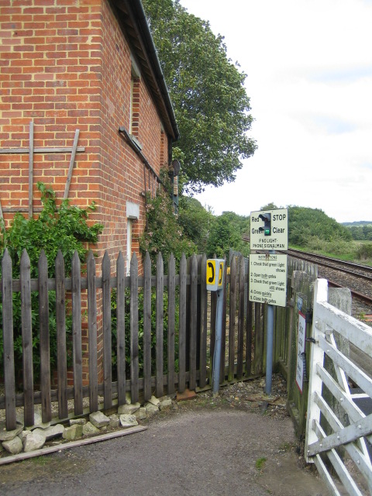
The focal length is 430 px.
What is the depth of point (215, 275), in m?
5.00
